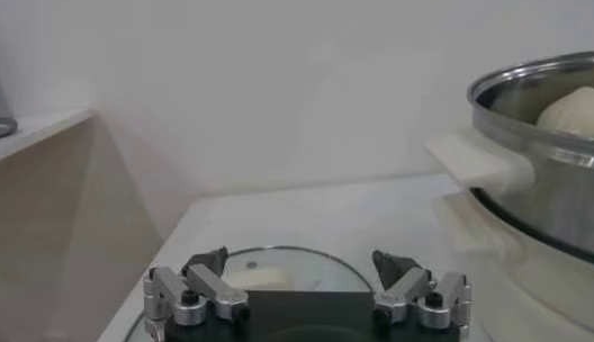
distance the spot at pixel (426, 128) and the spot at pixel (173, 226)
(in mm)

532

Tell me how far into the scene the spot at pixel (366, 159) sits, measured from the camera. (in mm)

664

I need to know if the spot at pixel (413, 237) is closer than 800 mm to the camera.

Yes

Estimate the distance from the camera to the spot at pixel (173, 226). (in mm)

769

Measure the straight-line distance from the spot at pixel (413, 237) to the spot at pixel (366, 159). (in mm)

201

